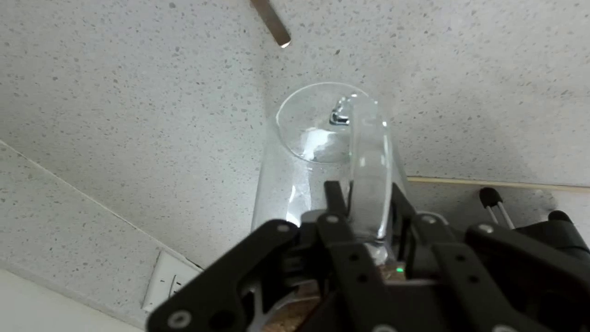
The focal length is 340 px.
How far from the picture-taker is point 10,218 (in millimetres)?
333

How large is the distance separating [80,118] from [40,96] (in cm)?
3.7

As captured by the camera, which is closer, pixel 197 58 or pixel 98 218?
pixel 197 58

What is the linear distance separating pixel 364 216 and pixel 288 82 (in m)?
0.194

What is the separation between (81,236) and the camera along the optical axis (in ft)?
1.254

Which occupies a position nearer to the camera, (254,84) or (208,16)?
(208,16)

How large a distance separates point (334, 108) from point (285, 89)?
0.163ft

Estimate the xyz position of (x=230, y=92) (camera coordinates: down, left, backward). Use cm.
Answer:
(-7.0, 6.3, -31.6)

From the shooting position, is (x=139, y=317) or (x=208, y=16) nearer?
(x=208, y=16)

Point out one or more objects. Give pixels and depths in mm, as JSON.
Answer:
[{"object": "wall outlet", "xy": [168, 279], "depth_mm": 445}]

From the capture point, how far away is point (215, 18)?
27.2cm

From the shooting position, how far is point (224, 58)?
0.293 metres

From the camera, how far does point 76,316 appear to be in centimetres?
35.6

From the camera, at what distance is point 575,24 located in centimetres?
26.8

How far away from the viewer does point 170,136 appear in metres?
0.351

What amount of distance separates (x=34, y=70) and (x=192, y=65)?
0.474ft

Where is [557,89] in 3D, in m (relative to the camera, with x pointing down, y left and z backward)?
(-0.071, -0.235, -0.306)

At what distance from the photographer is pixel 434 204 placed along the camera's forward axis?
411 mm
